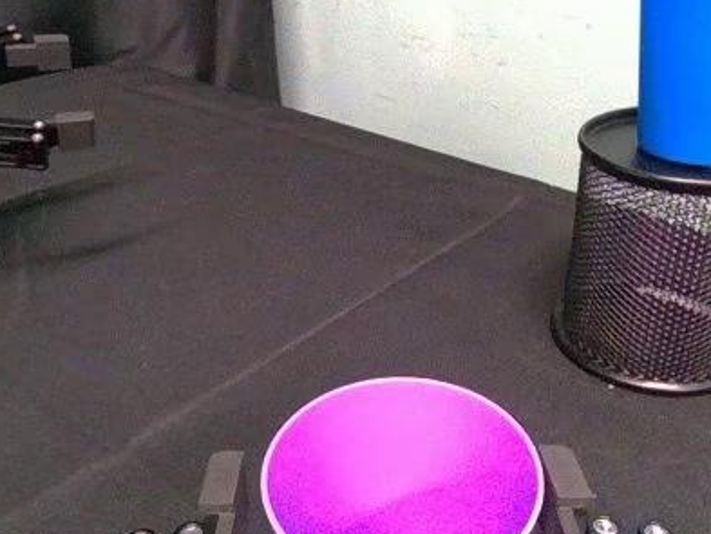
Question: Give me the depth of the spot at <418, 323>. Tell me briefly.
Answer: Roughly 35.4cm.

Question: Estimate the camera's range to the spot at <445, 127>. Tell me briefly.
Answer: 90.7cm, roughly.

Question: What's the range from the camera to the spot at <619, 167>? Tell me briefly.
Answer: The spot at <619, 167> sits about 26.9cm away.

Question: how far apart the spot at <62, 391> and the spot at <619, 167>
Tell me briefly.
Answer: It comes to 25.2cm.

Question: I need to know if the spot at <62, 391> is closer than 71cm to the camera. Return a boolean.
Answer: true

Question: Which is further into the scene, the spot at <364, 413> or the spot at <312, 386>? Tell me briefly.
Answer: The farther one is the spot at <312, 386>.

